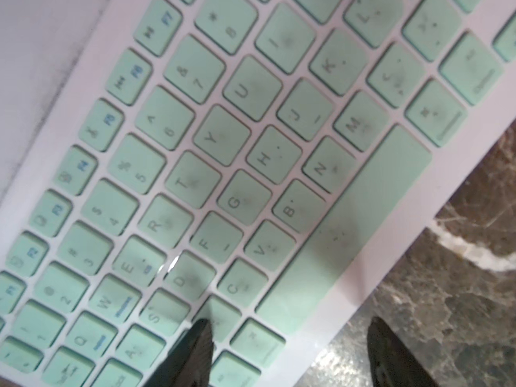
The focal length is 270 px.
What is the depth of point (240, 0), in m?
0.08
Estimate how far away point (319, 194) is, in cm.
9.7
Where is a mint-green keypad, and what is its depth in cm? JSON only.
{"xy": [337, 65], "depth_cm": 8.7}
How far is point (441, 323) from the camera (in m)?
0.12
